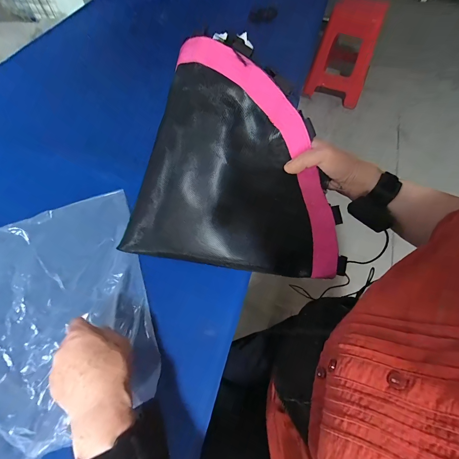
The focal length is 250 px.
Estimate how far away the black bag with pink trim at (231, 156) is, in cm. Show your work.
Edges: (219, 38), (219, 266)
True size ≈ 35.6 cm
Size in the image = 266 − 38 = 228 px
Distance = focal length × true size / size in the image = 250 × 35.6 / 228 = 39.0 cm
